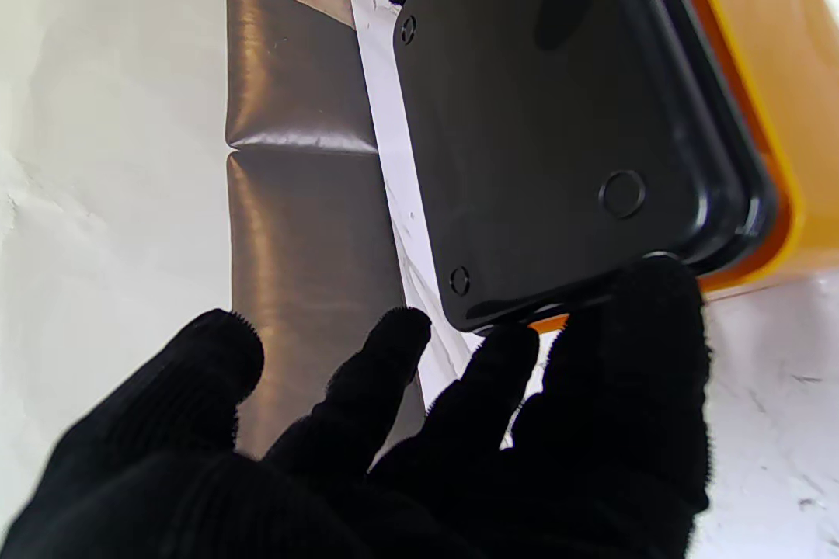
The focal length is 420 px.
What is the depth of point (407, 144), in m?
0.442
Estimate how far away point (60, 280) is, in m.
0.379
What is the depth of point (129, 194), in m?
0.422
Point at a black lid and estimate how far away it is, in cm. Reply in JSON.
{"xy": [588, 164], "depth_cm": 10.7}
